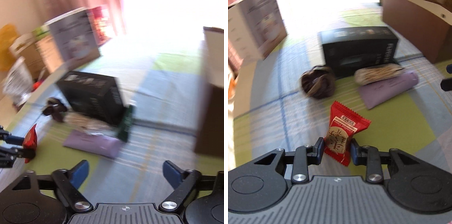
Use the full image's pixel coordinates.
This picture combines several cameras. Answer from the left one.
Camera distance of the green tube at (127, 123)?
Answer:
24 cm.
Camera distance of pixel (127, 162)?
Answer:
20 cm.
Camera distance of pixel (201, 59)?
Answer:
35 cm.
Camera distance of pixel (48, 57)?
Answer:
105 cm.
